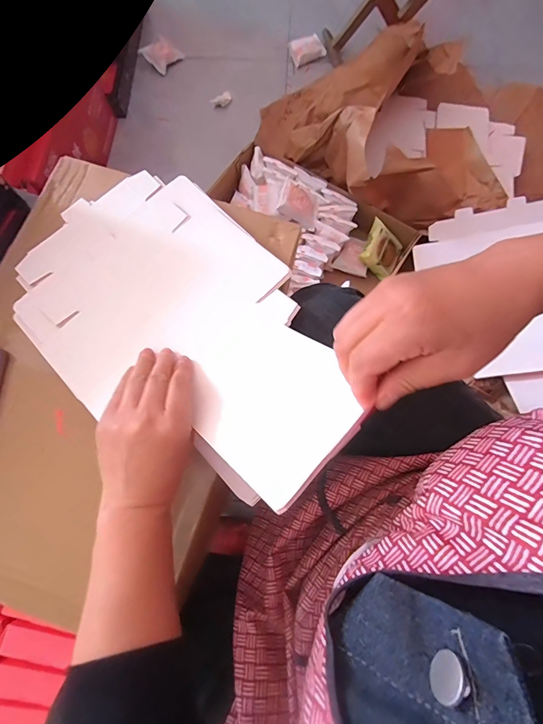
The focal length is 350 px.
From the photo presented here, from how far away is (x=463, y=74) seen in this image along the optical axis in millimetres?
888

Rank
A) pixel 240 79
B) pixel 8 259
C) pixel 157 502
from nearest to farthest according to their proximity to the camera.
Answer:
pixel 157 502
pixel 8 259
pixel 240 79

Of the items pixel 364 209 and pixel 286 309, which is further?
pixel 364 209

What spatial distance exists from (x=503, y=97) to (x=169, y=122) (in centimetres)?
91.0

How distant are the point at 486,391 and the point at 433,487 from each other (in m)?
0.570

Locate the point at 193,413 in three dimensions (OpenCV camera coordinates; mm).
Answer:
(-64, 43, 293)

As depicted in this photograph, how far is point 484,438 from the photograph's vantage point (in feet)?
0.672

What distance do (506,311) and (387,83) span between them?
899 millimetres

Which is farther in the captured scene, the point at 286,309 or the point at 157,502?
the point at 286,309

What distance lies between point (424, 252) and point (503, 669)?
0.761m

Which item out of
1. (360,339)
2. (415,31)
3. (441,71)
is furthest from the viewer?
(441,71)

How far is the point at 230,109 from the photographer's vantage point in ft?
3.333

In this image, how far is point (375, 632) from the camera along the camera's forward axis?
0.152m

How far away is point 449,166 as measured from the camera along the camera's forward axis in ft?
2.567

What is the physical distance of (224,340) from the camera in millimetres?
345

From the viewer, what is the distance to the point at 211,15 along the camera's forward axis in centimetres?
114.5

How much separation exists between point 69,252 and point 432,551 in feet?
1.399

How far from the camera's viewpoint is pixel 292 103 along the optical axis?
34.47 inches

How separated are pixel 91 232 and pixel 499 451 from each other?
0.425 m

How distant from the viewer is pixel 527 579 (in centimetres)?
13.9

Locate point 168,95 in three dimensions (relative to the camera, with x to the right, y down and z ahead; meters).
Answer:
(-0.296, -0.762, 1.015)

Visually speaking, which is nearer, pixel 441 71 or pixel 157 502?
pixel 157 502

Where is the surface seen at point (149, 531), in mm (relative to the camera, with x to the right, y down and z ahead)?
(-90, 124, 261)
